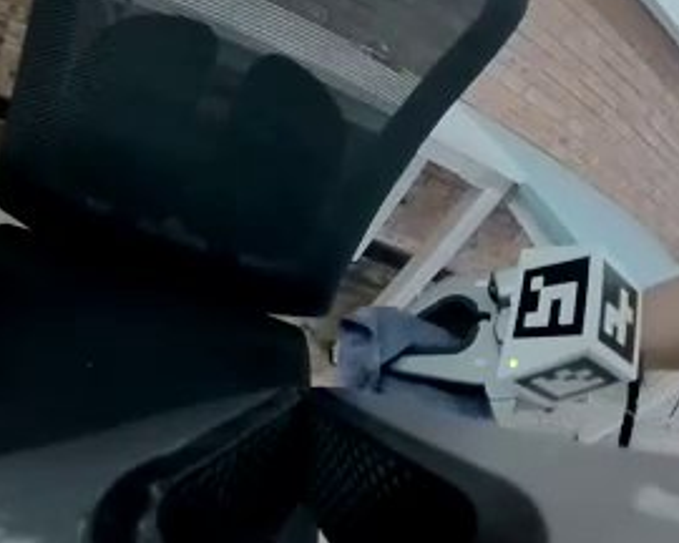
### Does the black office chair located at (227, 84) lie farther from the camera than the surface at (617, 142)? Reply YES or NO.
NO

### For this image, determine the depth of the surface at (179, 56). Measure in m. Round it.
0.30 metres

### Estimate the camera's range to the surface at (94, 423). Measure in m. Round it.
0.33 metres

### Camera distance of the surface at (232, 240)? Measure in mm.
425 millimetres

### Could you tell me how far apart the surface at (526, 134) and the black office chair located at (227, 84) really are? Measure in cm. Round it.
127 centimetres

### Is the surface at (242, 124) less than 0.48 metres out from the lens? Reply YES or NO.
YES

